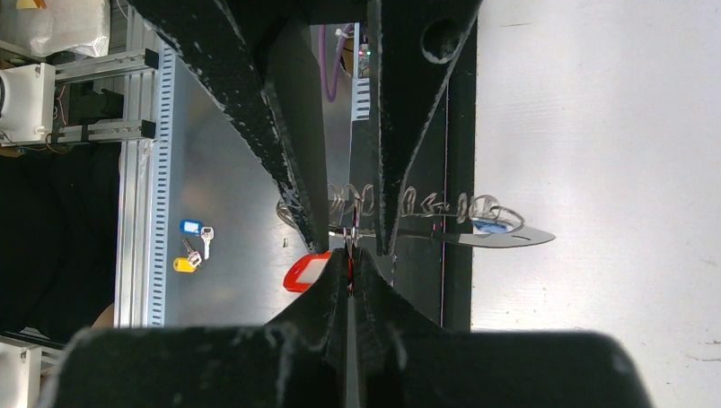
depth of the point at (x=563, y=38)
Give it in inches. 17.4 inches.
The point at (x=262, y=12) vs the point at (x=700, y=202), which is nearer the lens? The point at (x=262, y=12).
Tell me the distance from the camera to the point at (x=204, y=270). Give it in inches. 24.4 inches.
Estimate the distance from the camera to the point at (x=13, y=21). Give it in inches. 82.3 inches.
